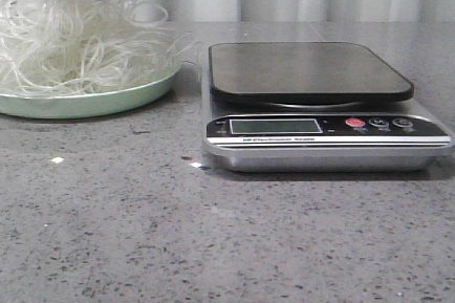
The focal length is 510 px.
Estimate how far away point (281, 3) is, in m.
0.816
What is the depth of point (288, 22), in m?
0.817
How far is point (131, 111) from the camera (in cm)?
39.5
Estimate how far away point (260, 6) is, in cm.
83.2
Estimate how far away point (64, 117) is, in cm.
37.4
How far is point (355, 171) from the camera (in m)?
0.299
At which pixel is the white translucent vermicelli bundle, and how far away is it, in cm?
(59, 36), 77.3 cm
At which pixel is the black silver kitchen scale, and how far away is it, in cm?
(337, 107), 34.2 cm
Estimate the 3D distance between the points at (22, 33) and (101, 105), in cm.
8.4
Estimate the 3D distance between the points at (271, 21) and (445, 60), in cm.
29.5
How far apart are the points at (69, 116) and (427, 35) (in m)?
0.664
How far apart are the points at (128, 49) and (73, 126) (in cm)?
7.1
